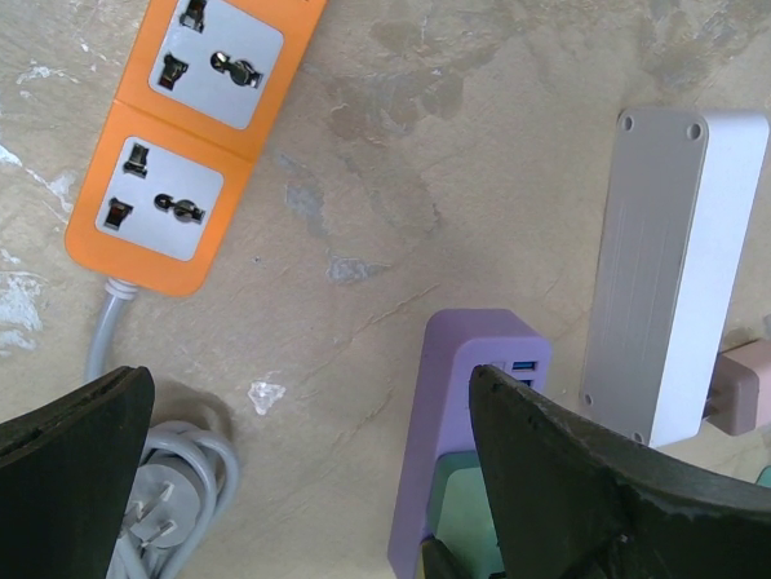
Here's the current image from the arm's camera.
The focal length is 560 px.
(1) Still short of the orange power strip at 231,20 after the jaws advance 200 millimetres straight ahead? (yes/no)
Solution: No
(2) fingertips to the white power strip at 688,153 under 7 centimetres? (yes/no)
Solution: No
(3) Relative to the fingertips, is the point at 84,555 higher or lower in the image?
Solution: In the image, the point at 84,555 appears lower than the fingertips.
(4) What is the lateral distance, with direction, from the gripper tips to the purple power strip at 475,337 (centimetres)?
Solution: 6.8 centimetres to the right, more or less.
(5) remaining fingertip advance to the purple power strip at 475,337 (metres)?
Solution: Still 0.063 metres.
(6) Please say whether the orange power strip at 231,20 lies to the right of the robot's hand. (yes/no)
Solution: No
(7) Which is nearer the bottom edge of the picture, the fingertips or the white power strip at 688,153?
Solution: The fingertips are nearer the bottom of the picture than the white power strip at 688,153.
